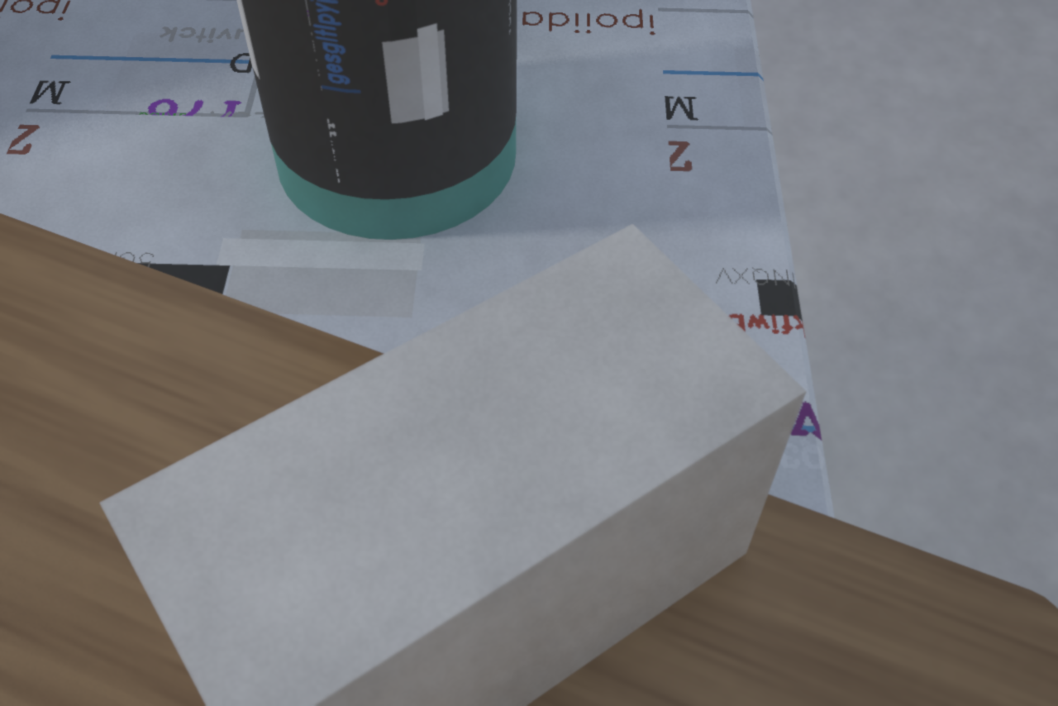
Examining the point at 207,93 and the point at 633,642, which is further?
the point at 207,93

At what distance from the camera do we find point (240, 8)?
0.830 feet

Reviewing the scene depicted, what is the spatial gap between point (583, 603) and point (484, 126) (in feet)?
0.431

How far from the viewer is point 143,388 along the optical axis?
0.258 metres

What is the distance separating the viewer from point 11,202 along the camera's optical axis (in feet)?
0.969

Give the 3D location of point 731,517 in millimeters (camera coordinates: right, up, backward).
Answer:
(39, -32, -209)

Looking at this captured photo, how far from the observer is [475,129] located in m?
0.271

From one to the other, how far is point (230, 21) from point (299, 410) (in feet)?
0.678

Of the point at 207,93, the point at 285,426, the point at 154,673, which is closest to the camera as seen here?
the point at 285,426

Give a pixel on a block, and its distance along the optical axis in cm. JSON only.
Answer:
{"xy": [471, 498], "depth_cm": 17.2}

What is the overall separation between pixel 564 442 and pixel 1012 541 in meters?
1.077

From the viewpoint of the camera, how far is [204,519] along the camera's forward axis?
16.9 cm

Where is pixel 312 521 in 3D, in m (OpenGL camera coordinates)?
(-0.034, -0.026, -0.169)

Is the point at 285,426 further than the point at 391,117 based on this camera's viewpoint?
No

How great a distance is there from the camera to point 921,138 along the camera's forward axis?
1490 millimetres

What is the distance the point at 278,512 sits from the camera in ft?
0.559

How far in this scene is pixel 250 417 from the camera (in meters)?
0.253

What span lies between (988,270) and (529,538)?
131.3 centimetres
